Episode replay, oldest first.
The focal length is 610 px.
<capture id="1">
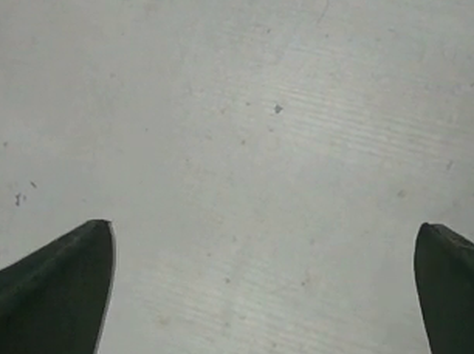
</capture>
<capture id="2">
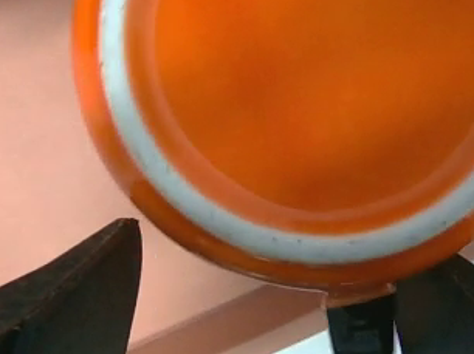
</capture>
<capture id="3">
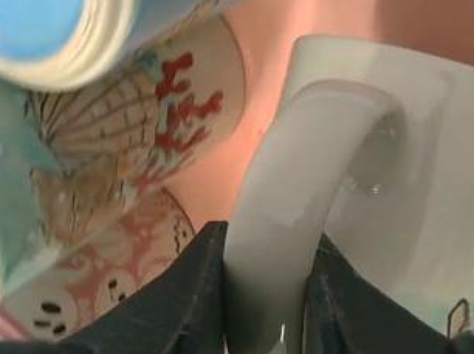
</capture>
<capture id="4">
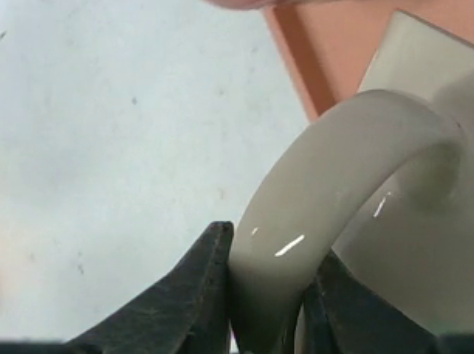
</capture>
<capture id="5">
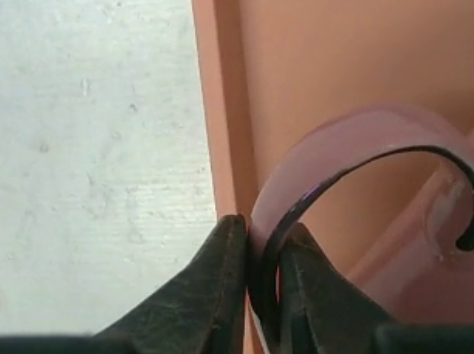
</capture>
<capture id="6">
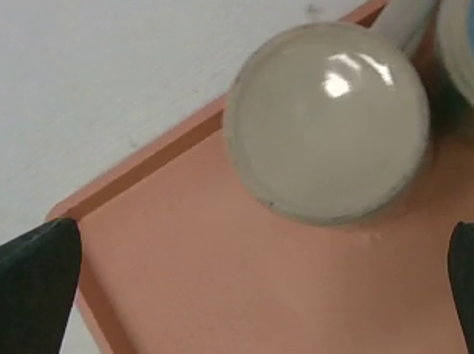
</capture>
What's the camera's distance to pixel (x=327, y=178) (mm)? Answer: Pixel (x=327, y=178) sits about 216 millimeters away.
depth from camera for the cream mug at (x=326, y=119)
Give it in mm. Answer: Maybe 217 millimeters.
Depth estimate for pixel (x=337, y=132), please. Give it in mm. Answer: 216 millimeters or so.
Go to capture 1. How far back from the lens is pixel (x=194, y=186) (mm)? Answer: Pixel (x=194, y=186) sits about 404 millimeters away.
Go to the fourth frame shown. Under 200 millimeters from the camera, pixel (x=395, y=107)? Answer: yep
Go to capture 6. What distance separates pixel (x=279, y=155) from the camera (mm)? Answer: Somewhere near 221 millimeters.
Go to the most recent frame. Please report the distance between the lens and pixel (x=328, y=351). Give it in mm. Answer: It's about 351 millimeters away.
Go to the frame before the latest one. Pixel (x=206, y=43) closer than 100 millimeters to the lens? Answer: nope
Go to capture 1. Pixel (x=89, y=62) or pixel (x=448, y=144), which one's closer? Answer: pixel (x=448, y=144)
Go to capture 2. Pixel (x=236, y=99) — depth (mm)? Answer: Depth: 107 millimeters.
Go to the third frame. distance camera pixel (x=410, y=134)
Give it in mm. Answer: Estimated at 134 millimeters.
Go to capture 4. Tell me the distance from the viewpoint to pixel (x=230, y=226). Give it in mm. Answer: 141 millimeters or so.
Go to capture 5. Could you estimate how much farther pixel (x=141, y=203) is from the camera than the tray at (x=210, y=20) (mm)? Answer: 62 millimeters behind.
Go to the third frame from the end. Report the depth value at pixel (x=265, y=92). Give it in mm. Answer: I'd estimate 416 millimeters.
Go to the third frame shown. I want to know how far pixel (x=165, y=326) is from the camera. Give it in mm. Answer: Looks like 84 millimeters.
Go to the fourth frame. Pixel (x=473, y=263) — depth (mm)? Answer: Depth: 123 millimeters.
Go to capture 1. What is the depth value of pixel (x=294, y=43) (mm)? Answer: Roughly 388 millimeters.
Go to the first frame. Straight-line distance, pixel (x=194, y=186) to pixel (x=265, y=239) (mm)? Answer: ~59 millimeters
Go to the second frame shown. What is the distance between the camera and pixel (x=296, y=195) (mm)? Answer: Pixel (x=296, y=195) sits about 107 millimeters away.
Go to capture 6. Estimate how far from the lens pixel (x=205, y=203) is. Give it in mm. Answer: 373 millimeters or so.
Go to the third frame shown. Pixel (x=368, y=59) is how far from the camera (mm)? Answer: 144 millimeters from the camera.
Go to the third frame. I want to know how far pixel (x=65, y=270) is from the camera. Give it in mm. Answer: The camera is 277 millimeters from pixel (x=65, y=270).
